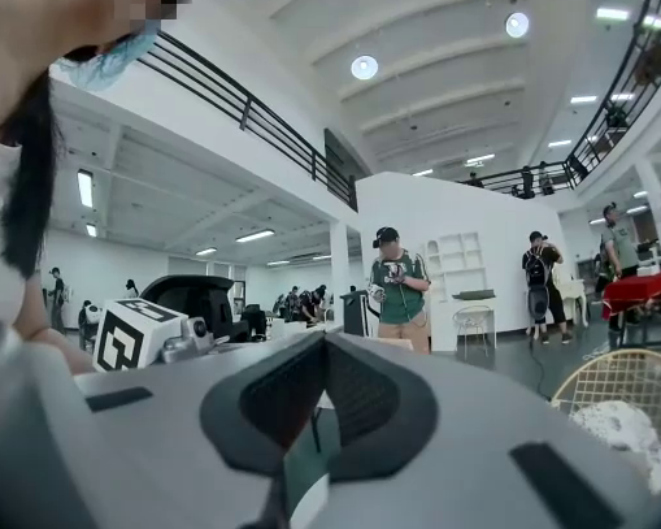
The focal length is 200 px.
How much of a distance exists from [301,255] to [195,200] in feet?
11.714

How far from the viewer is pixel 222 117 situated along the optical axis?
1.547 meters

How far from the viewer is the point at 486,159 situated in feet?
15.784

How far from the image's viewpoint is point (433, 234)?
344.6cm

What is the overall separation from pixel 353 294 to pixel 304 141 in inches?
104.84

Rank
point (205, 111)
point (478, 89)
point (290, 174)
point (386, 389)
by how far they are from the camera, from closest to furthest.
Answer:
point (386, 389) → point (205, 111) → point (290, 174) → point (478, 89)

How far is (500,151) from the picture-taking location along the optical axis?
15.111 feet

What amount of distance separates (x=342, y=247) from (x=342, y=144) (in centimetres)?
275.2

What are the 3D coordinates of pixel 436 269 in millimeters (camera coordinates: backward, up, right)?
(-3385, -131, 1970)

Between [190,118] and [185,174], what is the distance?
986 millimetres

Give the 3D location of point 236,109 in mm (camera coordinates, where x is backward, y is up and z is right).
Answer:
(-1766, 1808, -1129)

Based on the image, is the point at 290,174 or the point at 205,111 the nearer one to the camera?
the point at 205,111

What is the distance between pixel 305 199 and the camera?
271.5 centimetres

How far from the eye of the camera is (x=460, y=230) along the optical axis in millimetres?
3246

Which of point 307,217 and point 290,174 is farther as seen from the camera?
point 307,217

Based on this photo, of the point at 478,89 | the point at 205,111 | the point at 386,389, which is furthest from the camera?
the point at 478,89

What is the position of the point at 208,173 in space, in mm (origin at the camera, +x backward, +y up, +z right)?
(-2089, 1125, -1571)

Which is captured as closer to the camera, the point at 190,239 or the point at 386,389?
the point at 386,389

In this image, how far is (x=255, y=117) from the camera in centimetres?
215.4

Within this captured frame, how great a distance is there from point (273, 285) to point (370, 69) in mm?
6097

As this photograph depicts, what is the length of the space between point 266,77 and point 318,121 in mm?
1430

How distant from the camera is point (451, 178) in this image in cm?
549.3

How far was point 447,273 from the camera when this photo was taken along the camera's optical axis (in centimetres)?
330.5
